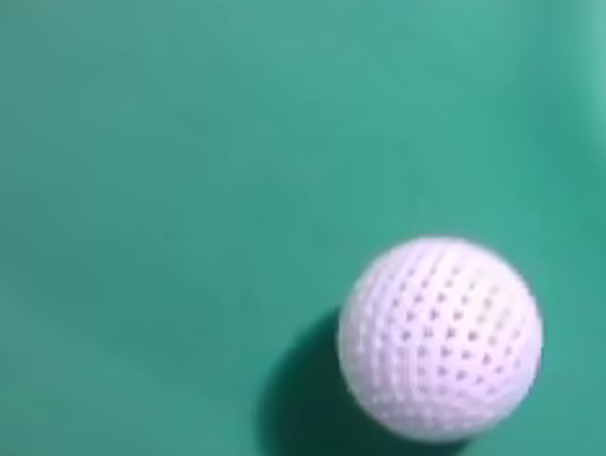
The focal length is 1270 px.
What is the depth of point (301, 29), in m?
0.277
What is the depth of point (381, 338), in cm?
22.9
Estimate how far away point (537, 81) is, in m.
0.271
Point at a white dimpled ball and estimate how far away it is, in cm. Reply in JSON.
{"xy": [441, 325], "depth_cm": 22.6}
